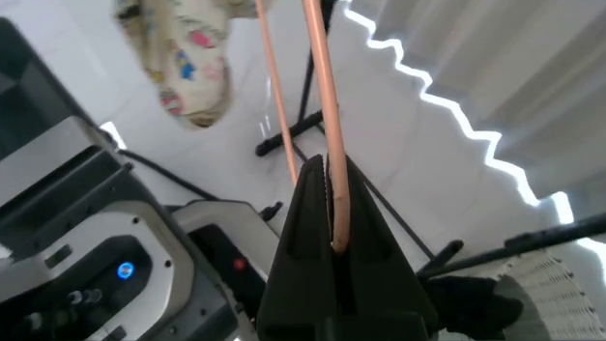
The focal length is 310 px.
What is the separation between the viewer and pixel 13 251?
1.105 feet

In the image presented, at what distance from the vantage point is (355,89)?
4.590 ft

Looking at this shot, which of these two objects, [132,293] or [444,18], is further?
[444,18]

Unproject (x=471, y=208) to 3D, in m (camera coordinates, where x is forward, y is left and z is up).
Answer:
(1.221, -0.650, -0.146)

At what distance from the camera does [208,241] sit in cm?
82.5

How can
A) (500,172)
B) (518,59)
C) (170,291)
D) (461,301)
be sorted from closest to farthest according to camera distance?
(170,291), (461,301), (518,59), (500,172)

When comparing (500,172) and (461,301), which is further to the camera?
(500,172)

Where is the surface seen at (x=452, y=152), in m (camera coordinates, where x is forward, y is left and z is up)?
(1.303, -0.616, 0.076)

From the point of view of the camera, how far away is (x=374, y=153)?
4.217ft

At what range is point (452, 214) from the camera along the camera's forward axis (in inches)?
47.51

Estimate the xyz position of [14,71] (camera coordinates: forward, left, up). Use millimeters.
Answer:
(367, 343, 117)

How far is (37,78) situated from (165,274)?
0.934 feet

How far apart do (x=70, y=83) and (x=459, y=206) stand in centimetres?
165.2

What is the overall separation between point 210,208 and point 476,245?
0.961 meters

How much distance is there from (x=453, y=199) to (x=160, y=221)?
115.7 centimetres

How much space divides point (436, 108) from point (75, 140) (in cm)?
134.7

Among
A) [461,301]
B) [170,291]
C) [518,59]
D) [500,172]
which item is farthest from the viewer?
[500,172]

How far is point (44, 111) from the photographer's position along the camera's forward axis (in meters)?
0.357

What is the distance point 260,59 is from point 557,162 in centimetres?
121.6

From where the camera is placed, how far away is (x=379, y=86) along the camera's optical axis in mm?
1407

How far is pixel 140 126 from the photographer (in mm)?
1247

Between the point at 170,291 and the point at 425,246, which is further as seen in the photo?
the point at 425,246

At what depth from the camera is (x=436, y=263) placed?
1102 mm
